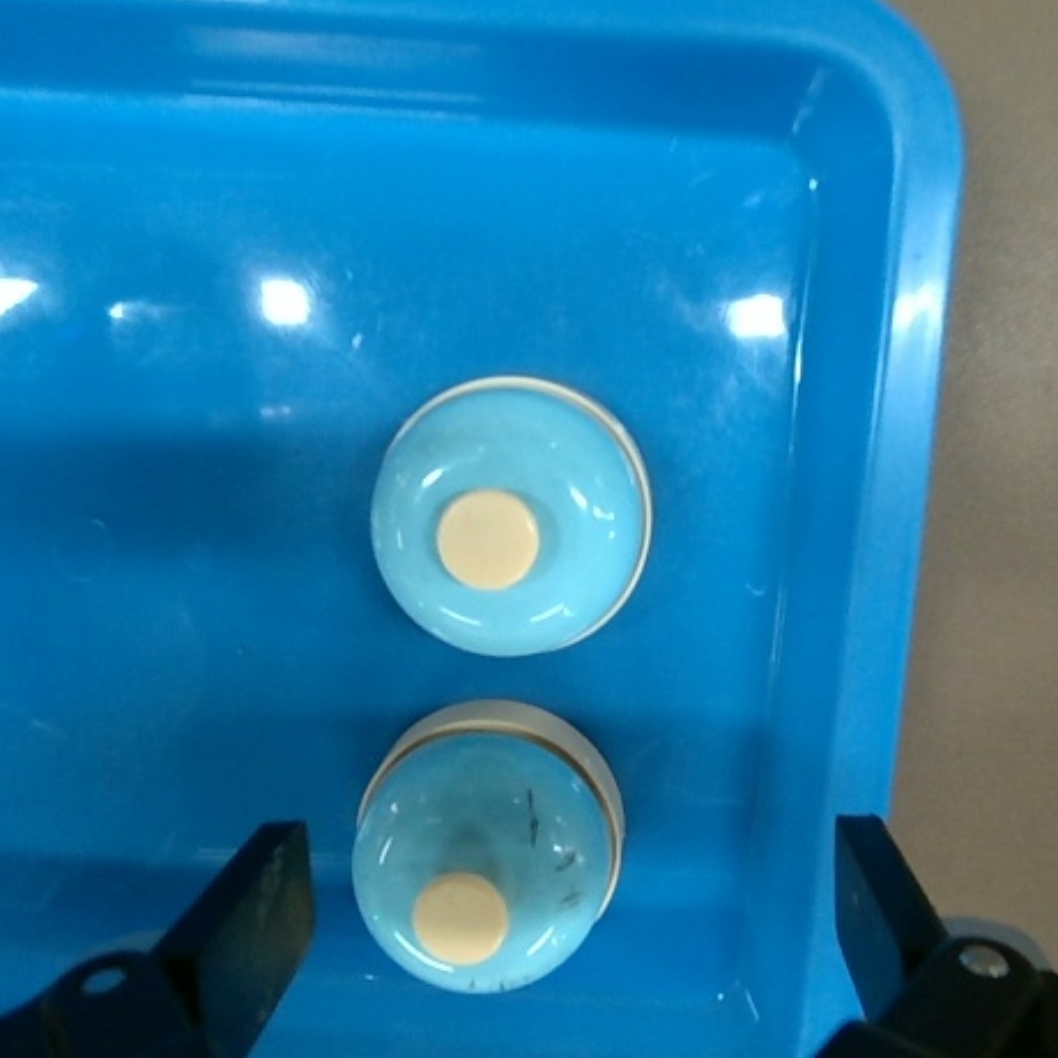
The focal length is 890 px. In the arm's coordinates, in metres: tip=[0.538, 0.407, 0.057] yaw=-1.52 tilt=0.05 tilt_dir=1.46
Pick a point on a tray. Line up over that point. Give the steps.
Tray: at (224, 208)
Spot straight below the gripper: (598, 721)
Error right in the picture ≈ -0.086 m
Error up in the picture ≈ 0.127 m
Picture right, in the arm's axes = (cos(yaw), sin(yaw)) = (cos(-1.52), sin(-1.52)) = (0.051, -0.999)
Picture up, in the arm's axes = (-sin(yaw), cos(yaw)) = (0.999, 0.051)
Move = error right * picture right + error up * picture up = -0.086 * (0.051, -0.999) + 0.127 * (0.999, 0.051) = (0.122, 0.092) m
Goal = tip + move = (0.538, 0.407) + (0.122, 0.092) = (0.660, 0.499) m
Length of the move = sqrt(0.122^2 + 0.092^2) = 0.153 m
Already lined up (within 0.02 m)? 0.153 >= 0.02, so no
